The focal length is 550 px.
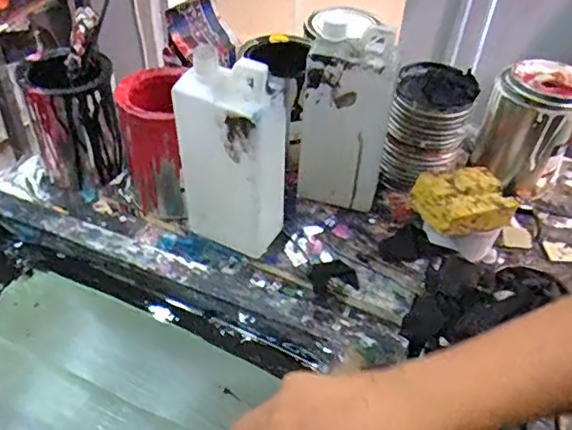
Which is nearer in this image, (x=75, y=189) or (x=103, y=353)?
(x=103, y=353)

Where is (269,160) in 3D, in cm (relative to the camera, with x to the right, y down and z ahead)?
(-1.6, -5.3, 54.3)

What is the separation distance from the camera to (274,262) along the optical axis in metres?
0.62

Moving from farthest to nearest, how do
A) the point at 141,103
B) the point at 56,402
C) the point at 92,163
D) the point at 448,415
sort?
1. the point at 92,163
2. the point at 141,103
3. the point at 56,402
4. the point at 448,415

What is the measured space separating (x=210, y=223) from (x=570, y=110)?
44.0 centimetres

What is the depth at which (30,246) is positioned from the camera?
2.028 feet

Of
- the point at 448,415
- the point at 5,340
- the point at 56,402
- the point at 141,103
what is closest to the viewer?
the point at 448,415

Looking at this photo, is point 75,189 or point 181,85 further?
point 75,189

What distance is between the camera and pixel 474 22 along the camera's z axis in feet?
6.17

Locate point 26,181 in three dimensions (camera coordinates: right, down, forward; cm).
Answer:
(-33.7, -4.3, 72.0)

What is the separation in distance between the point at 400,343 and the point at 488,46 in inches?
67.55

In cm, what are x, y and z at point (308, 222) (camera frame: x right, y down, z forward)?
(2.7, 0.9, 66.9)

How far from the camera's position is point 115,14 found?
215.6cm

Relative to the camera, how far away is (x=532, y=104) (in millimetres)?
659

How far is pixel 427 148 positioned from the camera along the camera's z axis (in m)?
0.67

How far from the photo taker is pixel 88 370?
0.50m

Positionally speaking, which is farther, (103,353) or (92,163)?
(92,163)

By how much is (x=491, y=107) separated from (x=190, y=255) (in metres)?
0.42

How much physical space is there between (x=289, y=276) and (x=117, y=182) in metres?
0.27

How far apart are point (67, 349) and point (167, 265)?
120 mm

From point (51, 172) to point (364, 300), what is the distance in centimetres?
43.2

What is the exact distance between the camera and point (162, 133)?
601 millimetres

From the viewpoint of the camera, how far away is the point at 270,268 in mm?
623
